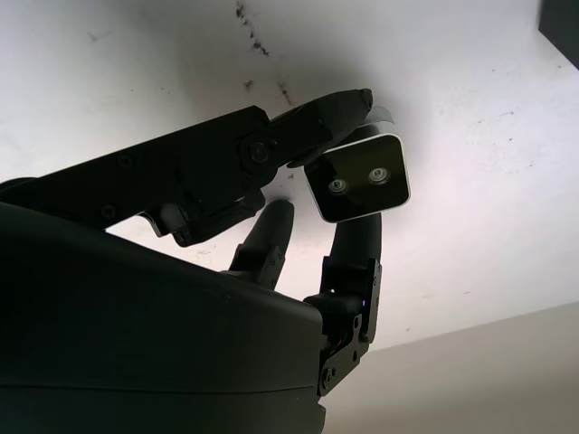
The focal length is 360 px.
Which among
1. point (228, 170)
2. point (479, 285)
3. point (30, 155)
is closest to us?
point (228, 170)

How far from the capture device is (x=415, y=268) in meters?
0.328

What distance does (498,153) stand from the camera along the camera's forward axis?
20.5 cm

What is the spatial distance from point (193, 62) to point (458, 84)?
11.8cm

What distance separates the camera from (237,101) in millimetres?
156

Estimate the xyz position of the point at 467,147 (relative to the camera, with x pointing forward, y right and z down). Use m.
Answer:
(0.199, 0.096, -0.039)

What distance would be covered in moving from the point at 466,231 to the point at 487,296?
0.187 m

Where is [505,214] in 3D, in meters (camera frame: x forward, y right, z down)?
(0.265, 0.156, -0.002)

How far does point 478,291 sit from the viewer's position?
15.88 inches

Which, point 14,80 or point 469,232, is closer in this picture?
point 14,80

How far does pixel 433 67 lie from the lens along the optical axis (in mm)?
154

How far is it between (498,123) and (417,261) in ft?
0.516

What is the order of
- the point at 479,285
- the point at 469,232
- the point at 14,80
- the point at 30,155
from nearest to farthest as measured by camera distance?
the point at 14,80, the point at 30,155, the point at 469,232, the point at 479,285

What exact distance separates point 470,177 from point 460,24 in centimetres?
10.7

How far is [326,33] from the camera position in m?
0.137

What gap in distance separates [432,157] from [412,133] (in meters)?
0.026

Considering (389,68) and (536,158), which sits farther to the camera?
(536,158)

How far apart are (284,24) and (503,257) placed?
0.299 m

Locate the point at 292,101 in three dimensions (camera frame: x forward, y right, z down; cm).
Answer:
(16.0, -0.2, -5.2)

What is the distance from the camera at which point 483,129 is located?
0.188 metres

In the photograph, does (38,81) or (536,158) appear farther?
(536,158)

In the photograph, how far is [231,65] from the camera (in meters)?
0.142

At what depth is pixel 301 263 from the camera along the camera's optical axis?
28.5cm
